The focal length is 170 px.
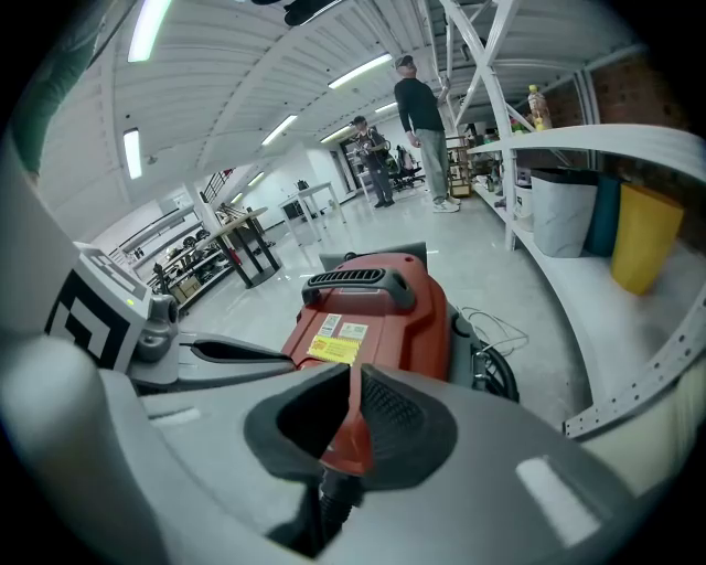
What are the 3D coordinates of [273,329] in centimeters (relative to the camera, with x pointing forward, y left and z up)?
(99.5, 52.3, -32.9)

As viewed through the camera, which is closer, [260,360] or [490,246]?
[260,360]

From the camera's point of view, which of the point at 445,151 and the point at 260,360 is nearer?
the point at 260,360

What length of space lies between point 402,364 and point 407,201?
3.123 m

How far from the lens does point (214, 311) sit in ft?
5.809

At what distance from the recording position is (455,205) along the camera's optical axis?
1.529 metres

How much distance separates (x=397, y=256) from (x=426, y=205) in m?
2.301

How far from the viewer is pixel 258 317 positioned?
1204mm

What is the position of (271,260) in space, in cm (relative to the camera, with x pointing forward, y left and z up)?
(202.7, 105.9, 23.7)

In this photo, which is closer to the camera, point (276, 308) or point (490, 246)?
point (490, 246)

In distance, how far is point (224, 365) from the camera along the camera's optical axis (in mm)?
86

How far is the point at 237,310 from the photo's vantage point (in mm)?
1482

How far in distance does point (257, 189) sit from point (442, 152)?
6.543 meters

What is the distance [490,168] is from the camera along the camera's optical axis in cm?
151.2

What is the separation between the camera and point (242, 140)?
114.08 inches

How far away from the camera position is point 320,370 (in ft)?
0.293

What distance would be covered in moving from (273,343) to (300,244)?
6.985ft

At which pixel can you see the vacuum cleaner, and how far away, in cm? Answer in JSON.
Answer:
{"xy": [375, 313], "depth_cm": 17.0}
